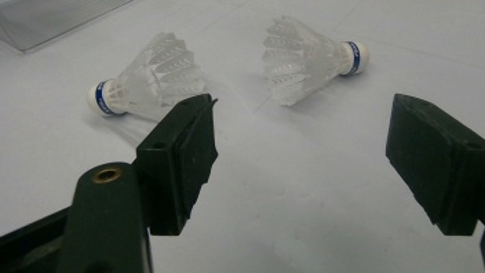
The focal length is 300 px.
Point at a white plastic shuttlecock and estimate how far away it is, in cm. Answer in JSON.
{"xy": [305, 58], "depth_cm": 19.9}
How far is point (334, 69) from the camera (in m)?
0.21
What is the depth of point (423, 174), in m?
0.08
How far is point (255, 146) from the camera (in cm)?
19.5
